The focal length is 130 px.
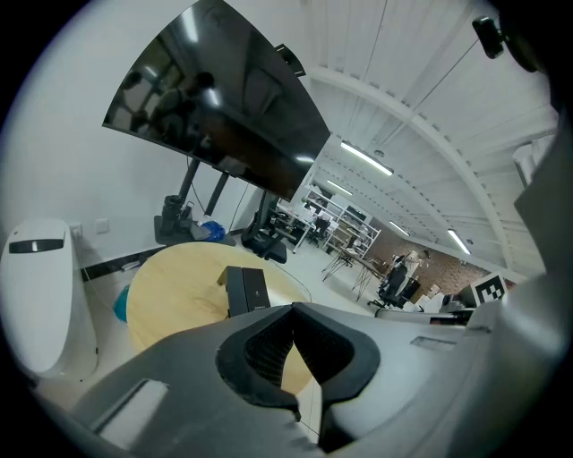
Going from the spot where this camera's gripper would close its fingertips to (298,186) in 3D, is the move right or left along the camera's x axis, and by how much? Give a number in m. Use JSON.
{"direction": "right", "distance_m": 0.077}

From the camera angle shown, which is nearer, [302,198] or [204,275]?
[204,275]

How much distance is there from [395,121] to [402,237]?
13.793ft

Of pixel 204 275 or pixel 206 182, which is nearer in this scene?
pixel 204 275

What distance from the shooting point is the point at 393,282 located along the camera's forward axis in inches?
80.62

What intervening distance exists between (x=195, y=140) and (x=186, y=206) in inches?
13.02

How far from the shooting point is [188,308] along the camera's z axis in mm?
247

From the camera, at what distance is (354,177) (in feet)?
12.379

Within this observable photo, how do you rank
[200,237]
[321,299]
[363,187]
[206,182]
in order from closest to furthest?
[200,237], [206,182], [321,299], [363,187]

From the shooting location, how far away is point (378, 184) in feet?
10.671

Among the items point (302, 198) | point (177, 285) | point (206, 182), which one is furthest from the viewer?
point (302, 198)

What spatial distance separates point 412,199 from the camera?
8.731 ft

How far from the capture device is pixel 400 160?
6.325ft

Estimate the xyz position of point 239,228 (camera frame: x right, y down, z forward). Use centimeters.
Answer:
(-83.0, -1.8, 223.1)

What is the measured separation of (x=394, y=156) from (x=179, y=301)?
10.525 ft

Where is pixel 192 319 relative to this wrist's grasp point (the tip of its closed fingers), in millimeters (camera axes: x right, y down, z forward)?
(-220, 149, 121)

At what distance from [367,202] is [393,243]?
68.58 inches

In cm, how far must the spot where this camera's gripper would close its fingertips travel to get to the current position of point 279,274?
50.6

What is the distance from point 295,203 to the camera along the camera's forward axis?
2.809 meters

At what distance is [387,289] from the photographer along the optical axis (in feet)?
6.890

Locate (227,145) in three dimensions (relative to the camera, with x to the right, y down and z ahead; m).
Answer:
(-0.289, -0.405, 0.555)

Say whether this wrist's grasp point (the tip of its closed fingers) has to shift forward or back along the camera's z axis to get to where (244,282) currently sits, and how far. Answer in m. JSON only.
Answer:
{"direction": "forward", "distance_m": 0.214}

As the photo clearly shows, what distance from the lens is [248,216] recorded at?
2254 mm

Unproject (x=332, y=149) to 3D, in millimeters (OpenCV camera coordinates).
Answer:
(1152, -2074, 3111)

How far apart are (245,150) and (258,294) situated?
0.670m

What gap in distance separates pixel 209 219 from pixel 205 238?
0.589 feet

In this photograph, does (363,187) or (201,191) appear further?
(363,187)
